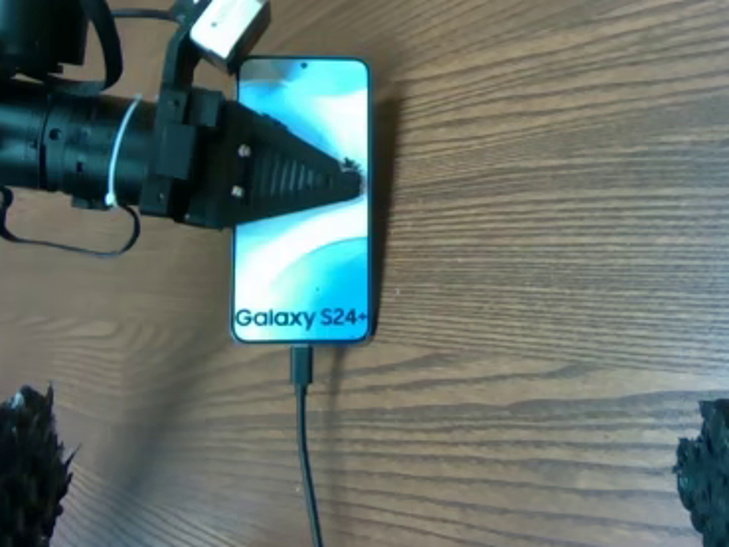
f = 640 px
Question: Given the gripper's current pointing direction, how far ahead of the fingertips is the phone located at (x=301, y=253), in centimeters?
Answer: 23.2cm more.

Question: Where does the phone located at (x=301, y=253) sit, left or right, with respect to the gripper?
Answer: Confirmed: left.

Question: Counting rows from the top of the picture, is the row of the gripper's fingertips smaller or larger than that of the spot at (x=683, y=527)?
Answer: The row number is smaller for the gripper's fingertips.

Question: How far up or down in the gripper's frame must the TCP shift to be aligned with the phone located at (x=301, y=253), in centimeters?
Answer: Move 10.3cm down.

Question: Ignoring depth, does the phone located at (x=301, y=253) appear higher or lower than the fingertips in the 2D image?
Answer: The phone located at (x=301, y=253) is higher in the 2D image.

